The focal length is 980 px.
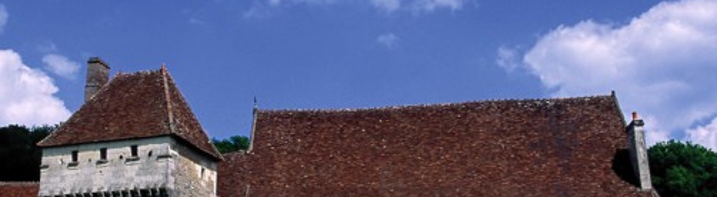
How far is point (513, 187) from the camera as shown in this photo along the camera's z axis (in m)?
28.3

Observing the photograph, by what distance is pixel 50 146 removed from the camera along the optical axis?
28.6 m

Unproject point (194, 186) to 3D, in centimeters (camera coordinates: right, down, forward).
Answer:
(-482, 259, 2856)

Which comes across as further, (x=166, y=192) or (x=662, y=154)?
(x=662, y=154)

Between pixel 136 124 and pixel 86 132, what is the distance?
1.71 m

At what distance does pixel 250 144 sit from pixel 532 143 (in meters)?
8.91

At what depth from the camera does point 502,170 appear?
29.0 metres

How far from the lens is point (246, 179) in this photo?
99.3 ft

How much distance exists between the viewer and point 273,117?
107 feet

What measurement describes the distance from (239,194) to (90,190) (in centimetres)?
458

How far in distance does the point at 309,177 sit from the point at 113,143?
5969mm

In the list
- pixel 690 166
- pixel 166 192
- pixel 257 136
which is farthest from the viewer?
pixel 690 166

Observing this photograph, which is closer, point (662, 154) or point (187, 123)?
point (187, 123)

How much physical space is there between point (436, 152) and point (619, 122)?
561 centimetres

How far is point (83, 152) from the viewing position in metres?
28.2

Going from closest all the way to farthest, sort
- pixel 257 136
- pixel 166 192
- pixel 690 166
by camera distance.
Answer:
pixel 166 192 → pixel 257 136 → pixel 690 166

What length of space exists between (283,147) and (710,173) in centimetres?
1880

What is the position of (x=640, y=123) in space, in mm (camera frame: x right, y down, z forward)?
(7963, 712, 28326)

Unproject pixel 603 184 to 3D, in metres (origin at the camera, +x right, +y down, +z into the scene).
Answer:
(6.90, 2.45, 28.18)

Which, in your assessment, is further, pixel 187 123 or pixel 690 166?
pixel 690 166

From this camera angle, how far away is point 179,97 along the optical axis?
3008 cm

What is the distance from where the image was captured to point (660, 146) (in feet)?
141

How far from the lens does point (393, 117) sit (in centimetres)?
3195
